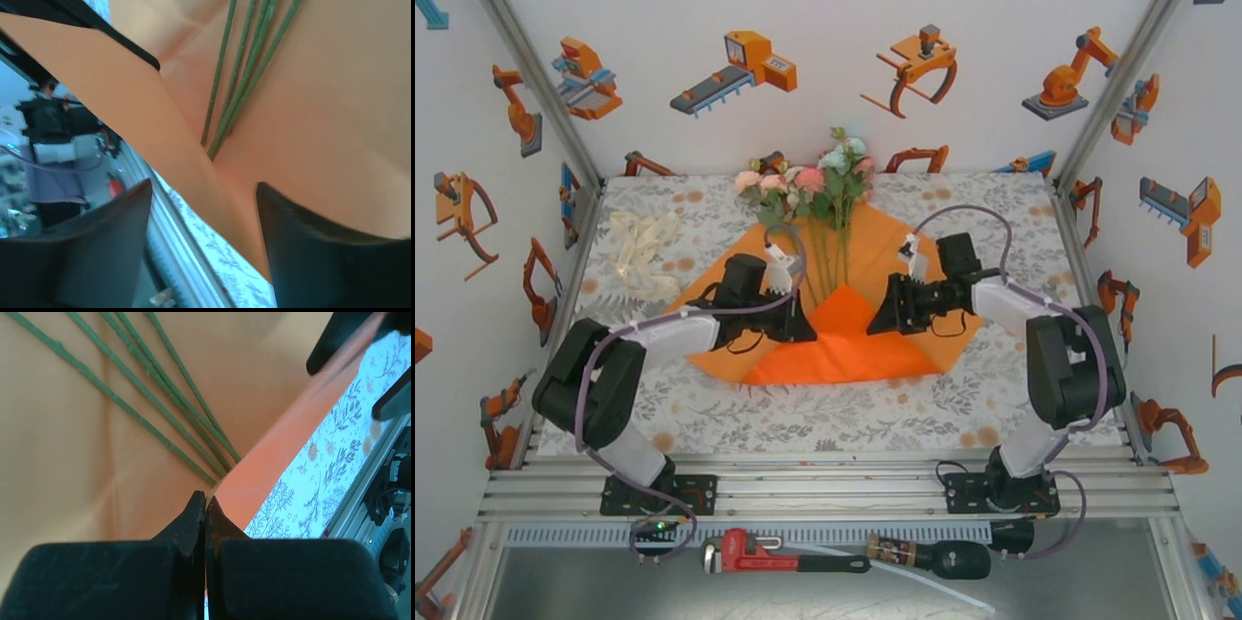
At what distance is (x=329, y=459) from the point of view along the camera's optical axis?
32.8 centimetres

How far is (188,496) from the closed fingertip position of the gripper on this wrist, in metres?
0.065

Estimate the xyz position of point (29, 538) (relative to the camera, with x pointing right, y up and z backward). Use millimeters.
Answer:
(-106, -44, -151)

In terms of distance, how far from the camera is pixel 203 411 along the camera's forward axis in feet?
0.707

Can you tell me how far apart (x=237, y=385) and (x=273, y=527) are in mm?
154

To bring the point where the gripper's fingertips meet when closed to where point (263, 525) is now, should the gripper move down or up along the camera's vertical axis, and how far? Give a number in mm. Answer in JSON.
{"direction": "down", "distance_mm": 44}

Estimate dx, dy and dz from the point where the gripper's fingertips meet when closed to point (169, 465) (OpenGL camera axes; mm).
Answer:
(-28, 20, -51)

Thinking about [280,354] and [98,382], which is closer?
[98,382]

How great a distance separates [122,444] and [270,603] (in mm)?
167

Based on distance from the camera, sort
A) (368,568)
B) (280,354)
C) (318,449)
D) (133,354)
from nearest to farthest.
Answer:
(368,568) → (133,354) → (280,354) → (318,449)

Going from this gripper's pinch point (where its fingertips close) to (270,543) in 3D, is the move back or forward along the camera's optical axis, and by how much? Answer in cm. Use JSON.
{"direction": "back", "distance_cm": 11.6}

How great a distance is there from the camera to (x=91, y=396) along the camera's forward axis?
165 mm

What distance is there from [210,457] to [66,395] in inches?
4.62

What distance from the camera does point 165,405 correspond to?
0.195 m

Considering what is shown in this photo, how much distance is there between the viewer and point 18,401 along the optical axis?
0.472 ft

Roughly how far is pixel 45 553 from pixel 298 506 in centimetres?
30.0

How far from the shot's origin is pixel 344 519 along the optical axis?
362mm

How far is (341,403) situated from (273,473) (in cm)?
16.4

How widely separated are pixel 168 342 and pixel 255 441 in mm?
121

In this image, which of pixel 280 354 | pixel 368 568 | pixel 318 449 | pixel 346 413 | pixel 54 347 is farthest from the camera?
pixel 346 413

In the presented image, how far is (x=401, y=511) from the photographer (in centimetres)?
46.5

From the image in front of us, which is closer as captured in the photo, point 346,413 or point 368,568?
point 368,568

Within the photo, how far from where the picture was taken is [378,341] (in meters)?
0.385

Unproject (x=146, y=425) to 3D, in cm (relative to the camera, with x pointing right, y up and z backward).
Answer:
(-4.2, 3.1, -18.6)

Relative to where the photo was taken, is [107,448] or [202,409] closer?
[107,448]

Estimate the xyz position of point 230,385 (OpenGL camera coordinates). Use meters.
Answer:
(0.025, 0.074, -0.229)

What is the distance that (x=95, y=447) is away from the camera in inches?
6.64
